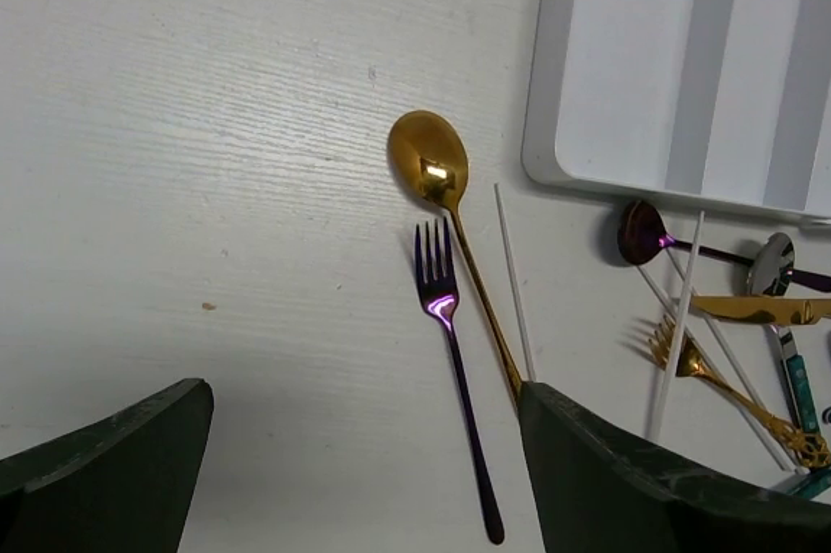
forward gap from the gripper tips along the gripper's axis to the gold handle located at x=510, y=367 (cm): 12.3
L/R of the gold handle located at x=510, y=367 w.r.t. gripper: right
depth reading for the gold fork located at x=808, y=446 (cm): 42.0
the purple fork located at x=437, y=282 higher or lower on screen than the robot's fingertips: higher
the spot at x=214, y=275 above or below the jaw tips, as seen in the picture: above
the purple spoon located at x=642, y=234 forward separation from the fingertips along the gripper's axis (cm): 18.6
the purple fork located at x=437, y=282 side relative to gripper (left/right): right
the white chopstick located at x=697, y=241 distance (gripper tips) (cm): 31.6
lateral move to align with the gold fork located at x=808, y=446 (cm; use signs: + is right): 32.4
